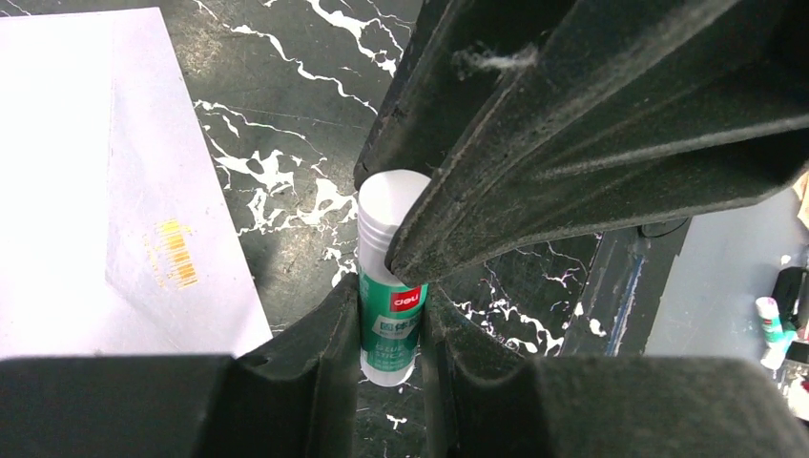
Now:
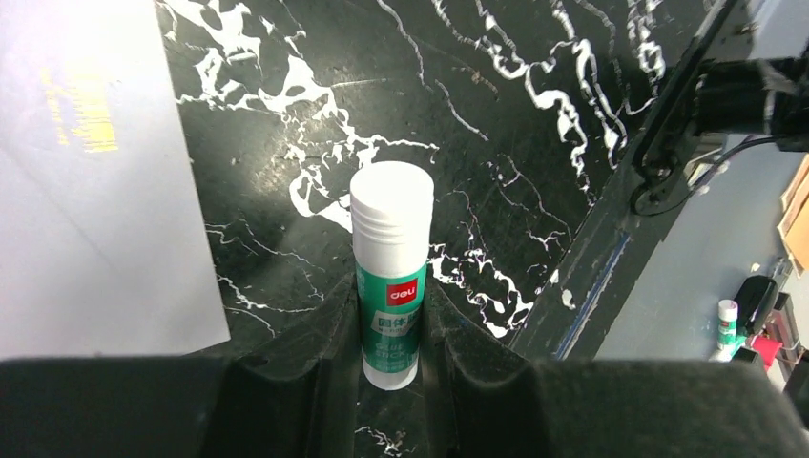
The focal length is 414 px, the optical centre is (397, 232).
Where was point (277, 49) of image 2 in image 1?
[306, 176]
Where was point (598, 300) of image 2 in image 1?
[626, 322]
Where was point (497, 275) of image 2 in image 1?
[523, 319]
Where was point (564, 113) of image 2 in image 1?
hidden
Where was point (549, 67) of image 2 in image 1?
hidden
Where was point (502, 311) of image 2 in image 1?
[535, 351]
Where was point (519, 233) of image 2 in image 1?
[536, 277]
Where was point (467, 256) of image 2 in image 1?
[493, 307]
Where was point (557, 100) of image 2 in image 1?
hidden
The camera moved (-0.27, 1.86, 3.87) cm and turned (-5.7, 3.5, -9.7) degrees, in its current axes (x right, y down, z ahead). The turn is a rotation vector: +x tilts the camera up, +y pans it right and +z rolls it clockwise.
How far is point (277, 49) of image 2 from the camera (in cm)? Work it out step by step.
In image 1: (306, 176)
Lens distortion: small
With the camera's turn undone = (306, 176) rotated by (5.7, -3.5, 9.7) degrees = (292, 115)
Parallax in y = 115 - 49 = 66 px
Pixels from centre = 115 - 232 = -117 px
Depth = (focal length * move down - pixels from centre * move ahead) / parallax = (414 * 1.86 - (-117) * 3.87) / 66 = (770.04 - (-452.79)) / 66 = 1222.83 / 66 = 18.5 cm
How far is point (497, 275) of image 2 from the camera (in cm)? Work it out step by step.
In image 1: (523, 319)
Lens distortion: small
With the camera's turn undone = (523, 319) rotated by (5.7, -3.5, 9.7) degrees = (482, 293)
Parallax in y = 293 - 275 = 18 px
Pixels from centre = 293 - 232 = 61 px
Depth = (focal length * move down - pixels from centre * move ahead) / parallax = (414 * 1.86 - 61 * 3.87) / 18 = (770.04 - 236.07) / 18 = 533.97 / 18 = 29.7 cm
